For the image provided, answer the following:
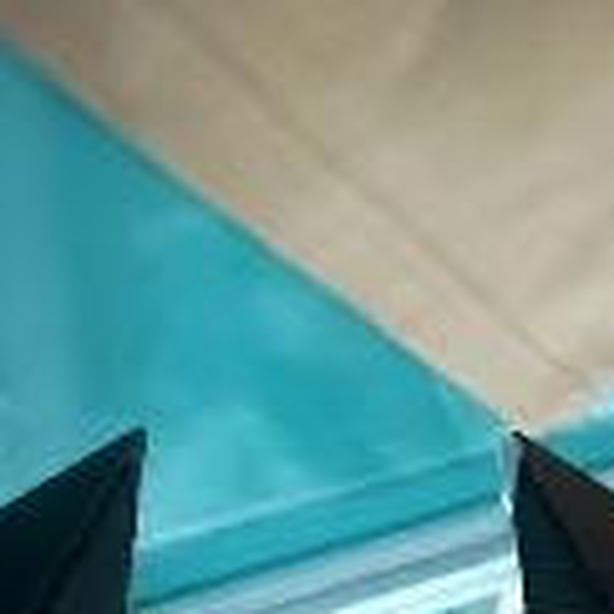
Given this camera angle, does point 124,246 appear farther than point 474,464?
No

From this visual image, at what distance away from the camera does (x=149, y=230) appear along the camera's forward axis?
234 millimetres

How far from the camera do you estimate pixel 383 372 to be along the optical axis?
0.30 m

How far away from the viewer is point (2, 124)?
0.20 metres

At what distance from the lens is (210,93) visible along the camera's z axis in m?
0.21

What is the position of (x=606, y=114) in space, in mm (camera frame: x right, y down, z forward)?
(62, -40, 251)

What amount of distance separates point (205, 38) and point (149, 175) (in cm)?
3.2

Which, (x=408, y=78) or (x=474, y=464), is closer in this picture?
(x=408, y=78)

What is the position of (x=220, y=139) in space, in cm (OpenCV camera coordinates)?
(-1.6, -3.1, 22.2)

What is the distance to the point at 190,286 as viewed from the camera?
250mm

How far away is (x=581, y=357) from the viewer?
322 mm

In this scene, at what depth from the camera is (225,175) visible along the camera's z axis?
23.0cm

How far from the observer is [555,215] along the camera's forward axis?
27.2 cm

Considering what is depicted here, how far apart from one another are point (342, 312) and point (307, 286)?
0.01 metres

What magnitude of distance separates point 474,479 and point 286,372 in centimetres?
9.4

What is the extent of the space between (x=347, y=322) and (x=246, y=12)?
0.308ft

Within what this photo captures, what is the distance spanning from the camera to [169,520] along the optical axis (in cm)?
31.4

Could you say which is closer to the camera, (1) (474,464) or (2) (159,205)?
(2) (159,205)

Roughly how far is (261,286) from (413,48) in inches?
2.51

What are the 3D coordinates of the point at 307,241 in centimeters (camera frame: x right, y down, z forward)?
(0.0, -1.4, 25.1)

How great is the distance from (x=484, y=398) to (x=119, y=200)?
0.13 meters
